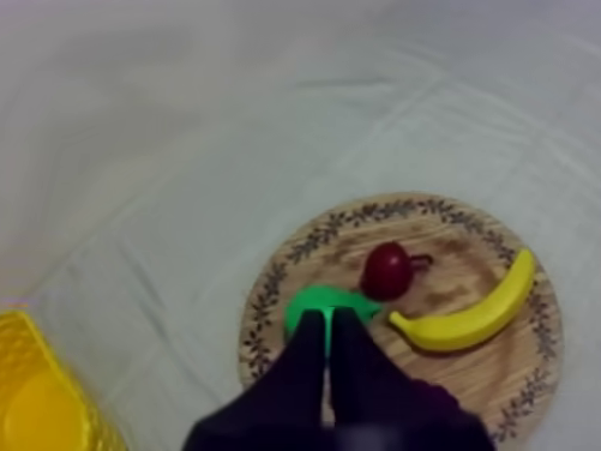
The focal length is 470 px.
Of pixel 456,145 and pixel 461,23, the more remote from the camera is pixel 461,23.
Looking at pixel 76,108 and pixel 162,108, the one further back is pixel 162,108.
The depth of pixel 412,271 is 445 mm.
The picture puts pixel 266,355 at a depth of 456 mm.
